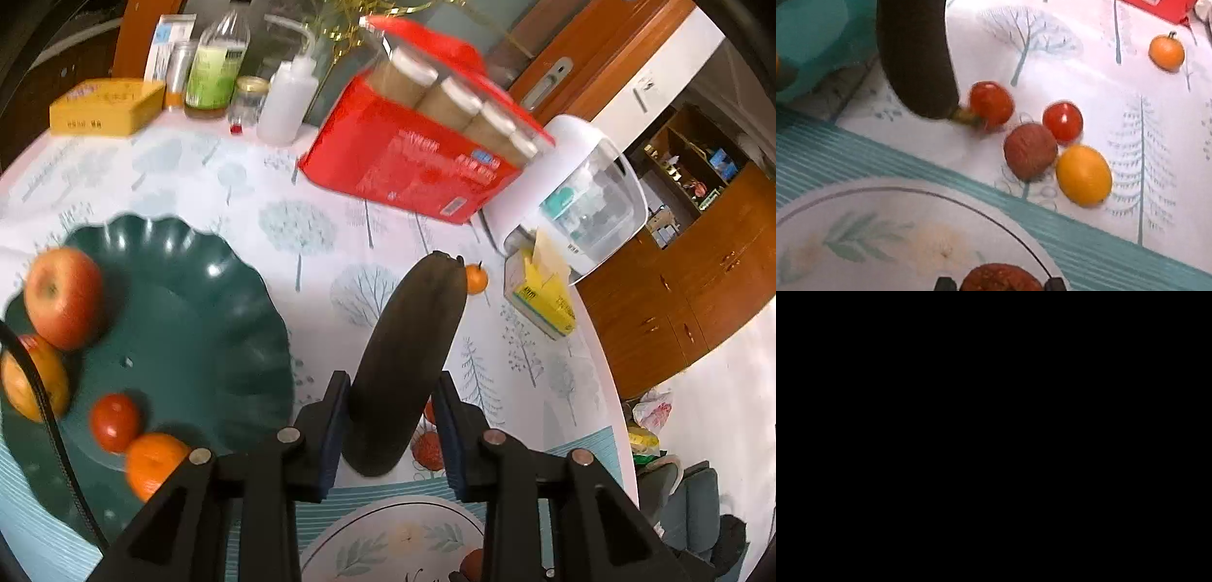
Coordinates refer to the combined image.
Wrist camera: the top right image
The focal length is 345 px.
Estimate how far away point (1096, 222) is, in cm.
20.6
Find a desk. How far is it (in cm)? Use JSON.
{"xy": [1195, 216], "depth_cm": 23.1}
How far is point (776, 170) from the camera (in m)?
0.170
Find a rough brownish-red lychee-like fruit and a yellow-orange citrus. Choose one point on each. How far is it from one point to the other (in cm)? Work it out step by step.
Rough brownish-red lychee-like fruit: pixel (1030, 152), depth ≈ 18.7 cm
Yellow-orange citrus: pixel (1084, 175), depth ≈ 19.0 cm
Difference across the image ≈ 3.3 cm
Depth difference = 19.0 - 18.7 = 0.3 cm
Straight-line distance = √(difference across the image² + depth difference²) = √(3.3² + 0.3²) = 3.3 cm
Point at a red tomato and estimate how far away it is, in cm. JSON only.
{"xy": [991, 104], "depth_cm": 20.4}
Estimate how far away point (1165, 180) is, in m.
0.239
